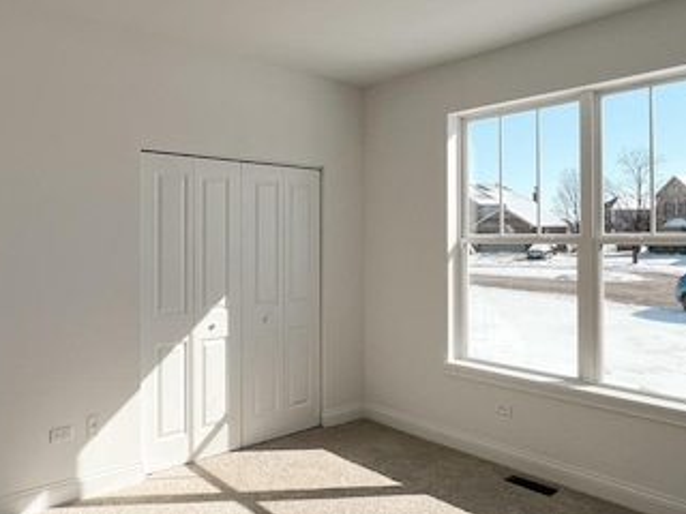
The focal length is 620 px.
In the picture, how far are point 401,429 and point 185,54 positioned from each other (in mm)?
3134

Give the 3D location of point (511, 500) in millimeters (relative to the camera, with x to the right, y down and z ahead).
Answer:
(928, 1366, 3640)

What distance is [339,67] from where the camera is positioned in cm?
450

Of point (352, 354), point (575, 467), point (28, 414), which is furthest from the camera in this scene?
point (352, 354)

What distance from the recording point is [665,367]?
3597mm

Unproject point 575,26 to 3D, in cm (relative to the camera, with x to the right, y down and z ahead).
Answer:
(135, -136, 376)

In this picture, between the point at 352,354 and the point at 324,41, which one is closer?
the point at 324,41

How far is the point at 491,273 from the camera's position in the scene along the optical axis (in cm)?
444

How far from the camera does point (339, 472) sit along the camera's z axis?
155 inches

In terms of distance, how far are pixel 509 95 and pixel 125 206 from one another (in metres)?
2.54

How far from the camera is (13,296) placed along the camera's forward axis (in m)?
3.16

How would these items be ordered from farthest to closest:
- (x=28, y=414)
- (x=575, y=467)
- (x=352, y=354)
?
(x=352, y=354) > (x=575, y=467) > (x=28, y=414)

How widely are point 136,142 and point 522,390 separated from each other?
2.87 m

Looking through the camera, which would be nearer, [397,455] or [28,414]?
[28,414]

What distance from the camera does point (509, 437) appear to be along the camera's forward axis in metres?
4.17

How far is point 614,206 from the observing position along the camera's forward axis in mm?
3822

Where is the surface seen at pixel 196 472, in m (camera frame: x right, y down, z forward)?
(-0.94, 1.35, 3.88)

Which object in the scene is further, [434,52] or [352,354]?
[352,354]

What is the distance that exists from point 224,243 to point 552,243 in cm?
215

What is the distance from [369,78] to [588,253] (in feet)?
6.81

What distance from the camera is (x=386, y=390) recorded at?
4.98 m

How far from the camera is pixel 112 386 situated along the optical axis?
11.8 ft

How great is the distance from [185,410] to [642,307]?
112 inches
